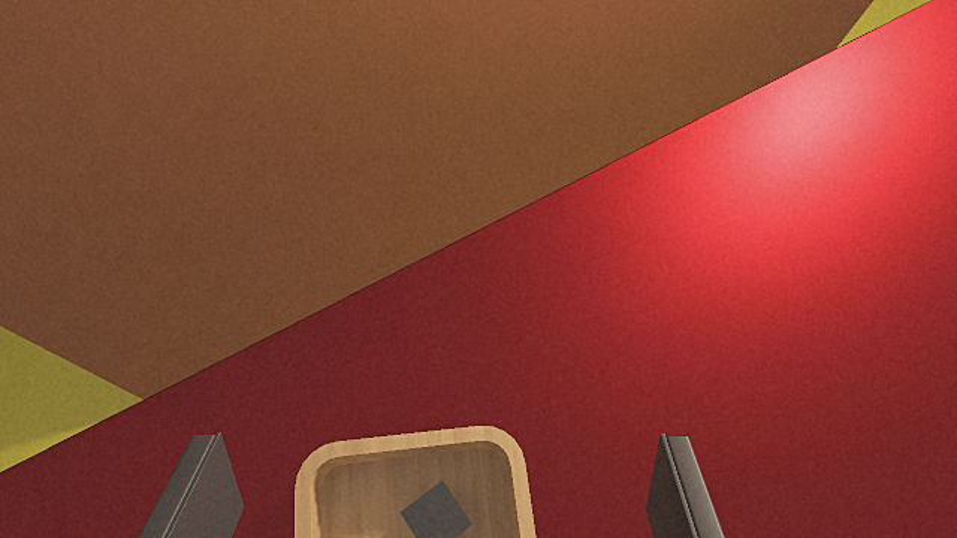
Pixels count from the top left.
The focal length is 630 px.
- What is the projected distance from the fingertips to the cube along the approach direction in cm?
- approximately 12.9 centimeters
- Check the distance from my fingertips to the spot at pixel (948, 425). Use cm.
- approximately 40.8 centimeters
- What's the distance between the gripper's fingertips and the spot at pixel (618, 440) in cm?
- approximately 27.9 centimeters
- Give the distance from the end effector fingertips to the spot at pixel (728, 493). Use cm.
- approximately 30.5 centimeters
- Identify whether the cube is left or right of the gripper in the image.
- left
